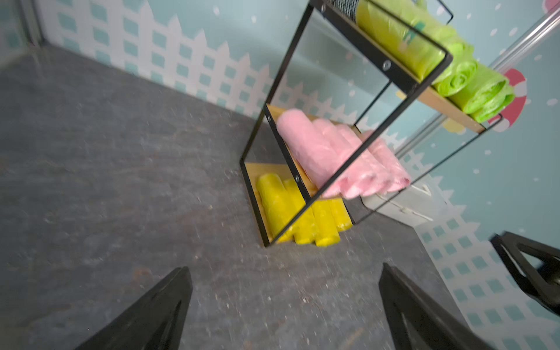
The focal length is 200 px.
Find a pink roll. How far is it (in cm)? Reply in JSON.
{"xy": [378, 147], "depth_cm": 40.4}
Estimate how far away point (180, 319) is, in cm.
9.2
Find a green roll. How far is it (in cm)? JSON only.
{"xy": [488, 82], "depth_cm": 23.5}
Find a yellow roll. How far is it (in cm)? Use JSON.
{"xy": [281, 212], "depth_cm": 38.1}
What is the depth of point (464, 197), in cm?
65.1
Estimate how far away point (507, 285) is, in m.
0.525
